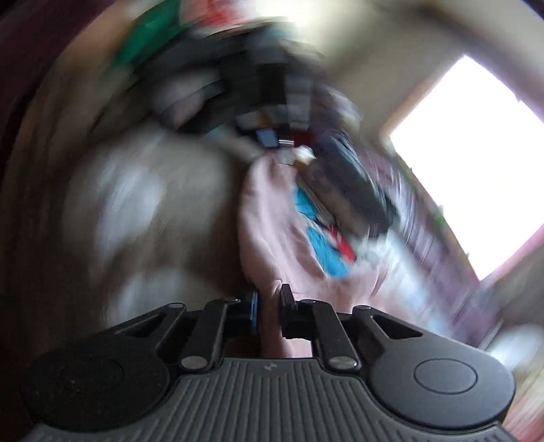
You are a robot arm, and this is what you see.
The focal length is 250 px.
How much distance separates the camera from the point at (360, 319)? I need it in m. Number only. 0.077
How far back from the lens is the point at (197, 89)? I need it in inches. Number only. 6.8
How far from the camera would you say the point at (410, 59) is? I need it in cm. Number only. 159.5
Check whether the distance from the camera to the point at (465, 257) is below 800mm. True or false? false
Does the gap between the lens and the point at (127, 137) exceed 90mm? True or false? true
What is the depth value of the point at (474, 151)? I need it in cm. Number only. 140.4
